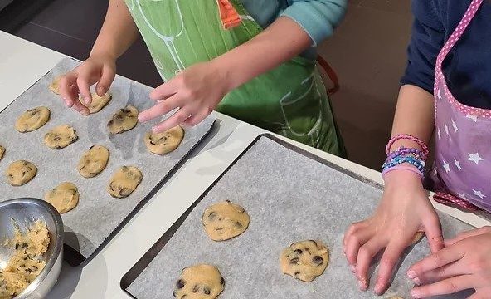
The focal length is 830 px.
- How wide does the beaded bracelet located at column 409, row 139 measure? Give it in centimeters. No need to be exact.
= 5
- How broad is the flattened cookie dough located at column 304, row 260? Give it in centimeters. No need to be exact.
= 6
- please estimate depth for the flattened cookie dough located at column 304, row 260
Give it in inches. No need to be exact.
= 42
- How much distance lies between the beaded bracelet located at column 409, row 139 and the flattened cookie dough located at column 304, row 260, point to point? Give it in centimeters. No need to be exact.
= 21
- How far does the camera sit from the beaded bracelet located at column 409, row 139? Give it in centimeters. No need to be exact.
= 110
